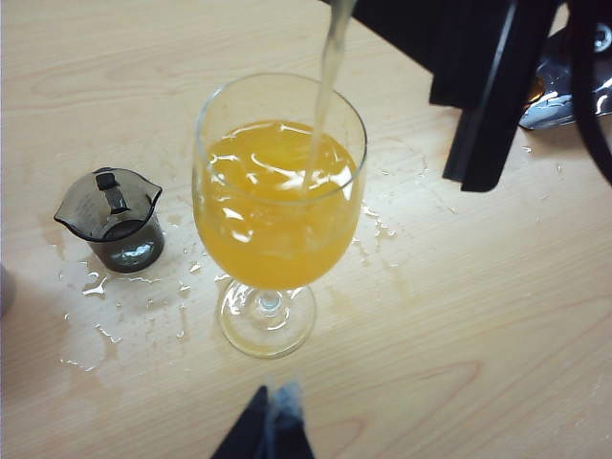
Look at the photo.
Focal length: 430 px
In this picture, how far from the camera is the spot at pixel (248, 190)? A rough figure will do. 18 centimetres, roughly.
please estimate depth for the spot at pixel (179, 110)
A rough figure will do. Approximately 42 centimetres.
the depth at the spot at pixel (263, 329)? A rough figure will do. Somewhere near 33 centimetres.
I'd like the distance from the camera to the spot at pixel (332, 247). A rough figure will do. It's roughly 19 centimetres from the lens.
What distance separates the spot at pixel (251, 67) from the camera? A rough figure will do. It's about 46 centimetres away.
